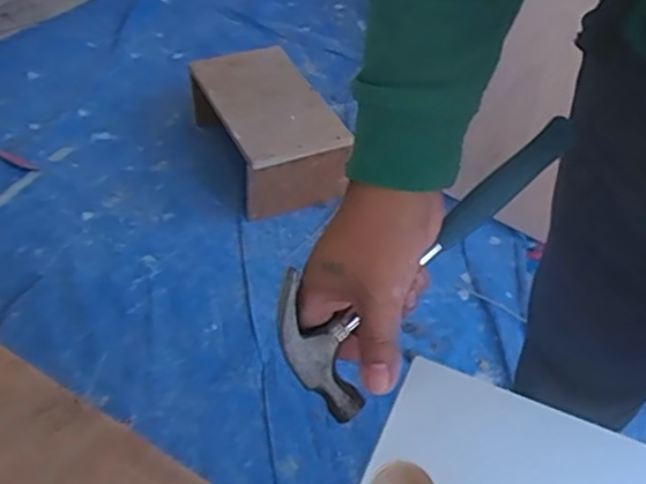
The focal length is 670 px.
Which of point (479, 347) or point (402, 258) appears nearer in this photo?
point (402, 258)

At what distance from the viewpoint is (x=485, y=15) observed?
356 millimetres

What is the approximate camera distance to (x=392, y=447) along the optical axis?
14.81 inches

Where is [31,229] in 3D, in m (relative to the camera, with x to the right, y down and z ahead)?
(-0.586, -0.026, 1.382)

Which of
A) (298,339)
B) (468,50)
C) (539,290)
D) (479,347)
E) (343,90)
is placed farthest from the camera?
(343,90)

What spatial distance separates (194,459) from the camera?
104.7 centimetres

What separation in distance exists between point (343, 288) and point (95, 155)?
1.297 metres

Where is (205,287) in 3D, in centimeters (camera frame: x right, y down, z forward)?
(-22.2, 8.5, 128.5)

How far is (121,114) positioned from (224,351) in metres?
0.763

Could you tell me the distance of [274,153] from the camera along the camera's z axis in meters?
1.319

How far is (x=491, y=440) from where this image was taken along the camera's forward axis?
0.387 metres

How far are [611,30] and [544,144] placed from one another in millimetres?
86

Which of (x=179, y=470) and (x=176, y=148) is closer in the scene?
(x=179, y=470)

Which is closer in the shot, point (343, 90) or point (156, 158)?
point (156, 158)

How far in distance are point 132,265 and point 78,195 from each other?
23.8 centimetres

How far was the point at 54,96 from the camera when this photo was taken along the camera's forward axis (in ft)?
5.614

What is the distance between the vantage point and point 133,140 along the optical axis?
159.2 cm

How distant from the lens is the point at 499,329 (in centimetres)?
123.5

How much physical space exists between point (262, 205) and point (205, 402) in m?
0.419

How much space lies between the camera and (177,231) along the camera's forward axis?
1.390 metres

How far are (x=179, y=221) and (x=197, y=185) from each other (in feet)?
0.367

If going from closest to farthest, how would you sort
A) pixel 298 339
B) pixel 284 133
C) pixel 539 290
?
1. pixel 298 339
2. pixel 539 290
3. pixel 284 133

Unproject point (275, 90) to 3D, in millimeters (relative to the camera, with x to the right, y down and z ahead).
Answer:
(-102, -326, 1455)
